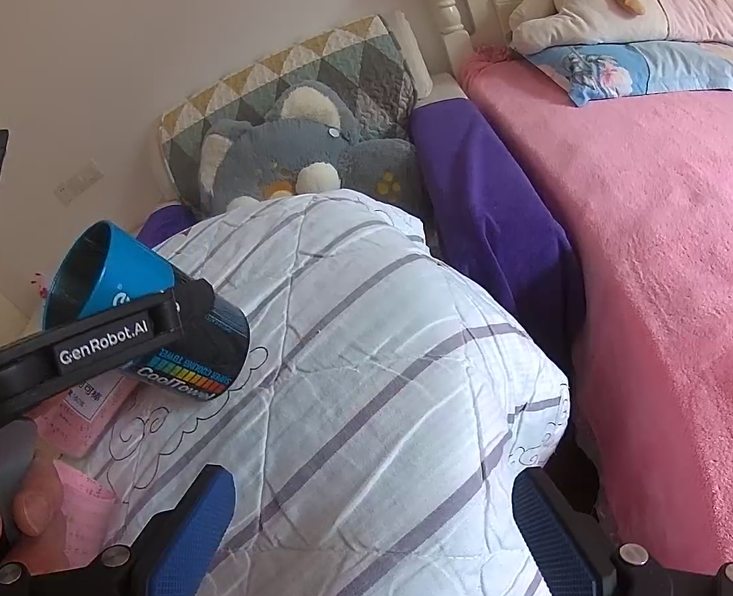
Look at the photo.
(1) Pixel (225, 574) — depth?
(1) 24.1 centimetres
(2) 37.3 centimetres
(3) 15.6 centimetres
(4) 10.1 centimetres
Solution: 3
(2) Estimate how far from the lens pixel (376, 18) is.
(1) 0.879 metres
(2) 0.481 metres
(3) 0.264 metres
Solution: 1
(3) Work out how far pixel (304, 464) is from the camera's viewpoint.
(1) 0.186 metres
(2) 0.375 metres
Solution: 1
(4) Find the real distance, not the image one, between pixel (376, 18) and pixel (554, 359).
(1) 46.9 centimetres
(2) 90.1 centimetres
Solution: 2
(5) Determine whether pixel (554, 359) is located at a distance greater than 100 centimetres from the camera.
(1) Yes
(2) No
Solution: 2
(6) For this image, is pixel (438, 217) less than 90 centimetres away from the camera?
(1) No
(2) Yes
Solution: 2
